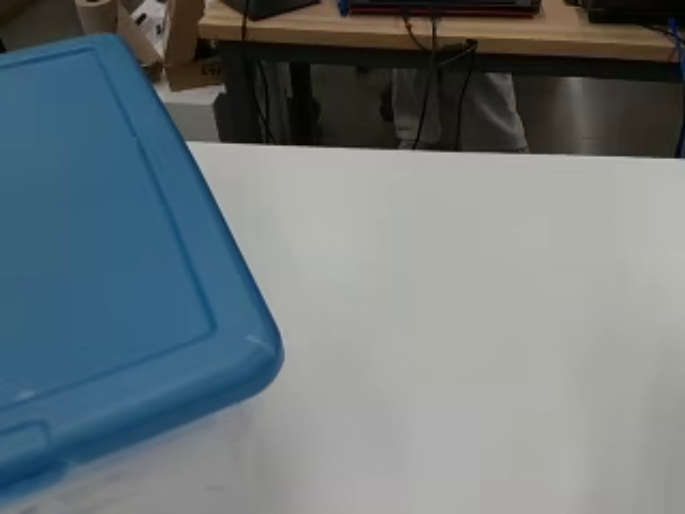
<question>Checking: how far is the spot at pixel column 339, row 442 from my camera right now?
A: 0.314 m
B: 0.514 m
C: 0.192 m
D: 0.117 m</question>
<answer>B</answer>
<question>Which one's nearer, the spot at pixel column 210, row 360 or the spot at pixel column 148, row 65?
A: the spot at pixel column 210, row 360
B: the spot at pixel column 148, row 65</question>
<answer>A</answer>
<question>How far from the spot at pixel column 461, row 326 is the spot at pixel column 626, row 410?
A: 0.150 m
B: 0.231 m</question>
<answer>A</answer>
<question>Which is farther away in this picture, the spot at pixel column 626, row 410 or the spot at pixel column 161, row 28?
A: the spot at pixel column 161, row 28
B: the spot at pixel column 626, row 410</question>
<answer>A</answer>
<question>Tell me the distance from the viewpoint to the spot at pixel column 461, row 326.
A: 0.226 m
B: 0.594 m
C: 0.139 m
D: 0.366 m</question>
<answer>B</answer>
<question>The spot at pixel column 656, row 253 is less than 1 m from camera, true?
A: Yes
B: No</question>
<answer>A</answer>
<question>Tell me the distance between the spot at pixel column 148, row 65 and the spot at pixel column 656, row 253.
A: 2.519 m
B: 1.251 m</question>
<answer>B</answer>
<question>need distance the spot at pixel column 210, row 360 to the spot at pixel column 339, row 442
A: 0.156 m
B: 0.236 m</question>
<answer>B</answer>
